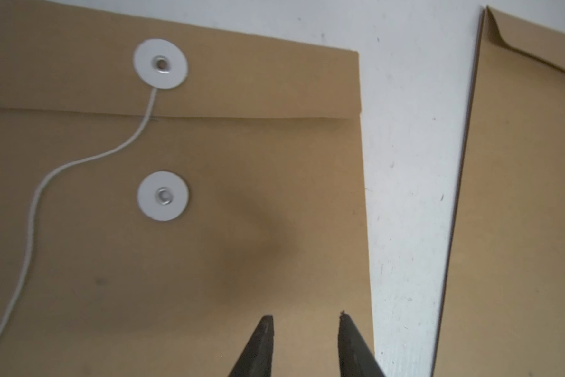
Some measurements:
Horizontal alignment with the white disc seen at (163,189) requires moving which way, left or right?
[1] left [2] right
[1] left
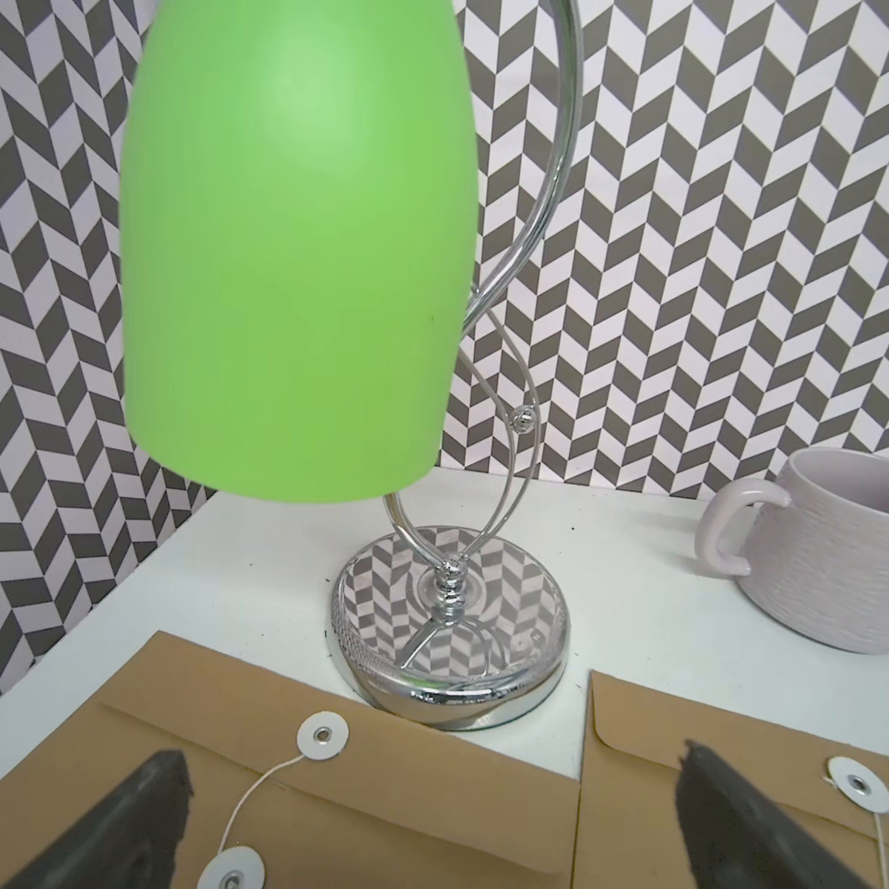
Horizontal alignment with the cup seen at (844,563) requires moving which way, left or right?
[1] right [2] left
[1] right
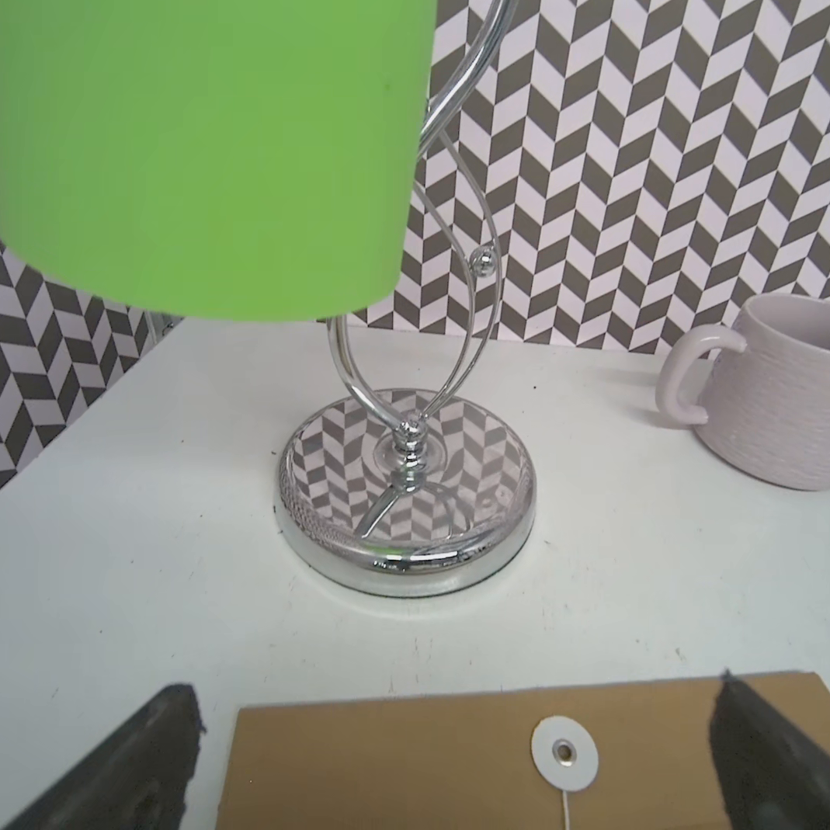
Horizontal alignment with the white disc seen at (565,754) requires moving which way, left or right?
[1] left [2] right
[2] right
